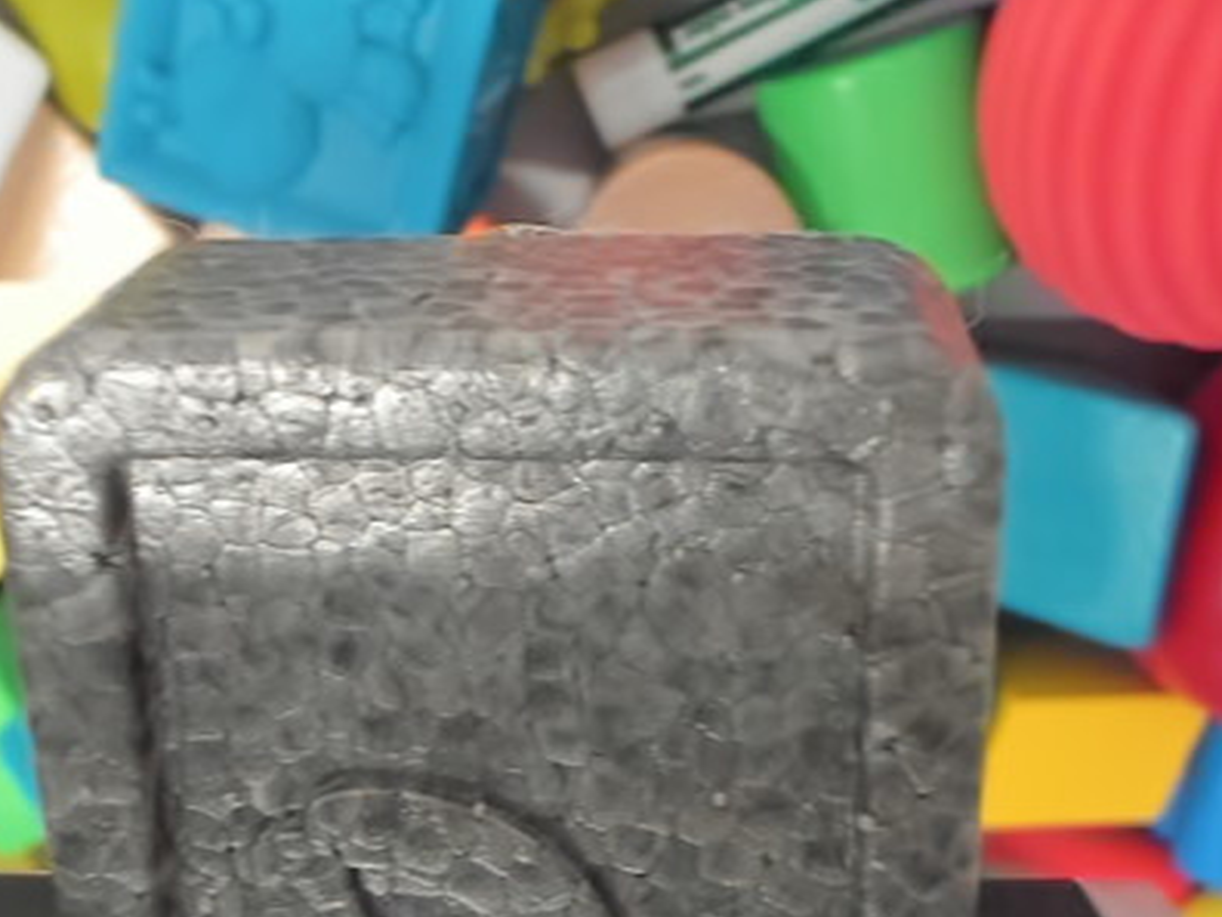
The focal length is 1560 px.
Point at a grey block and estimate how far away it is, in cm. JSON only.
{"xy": [504, 603], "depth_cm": 8.4}
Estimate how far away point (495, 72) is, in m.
0.249
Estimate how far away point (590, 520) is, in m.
0.082
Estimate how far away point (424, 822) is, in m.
0.089
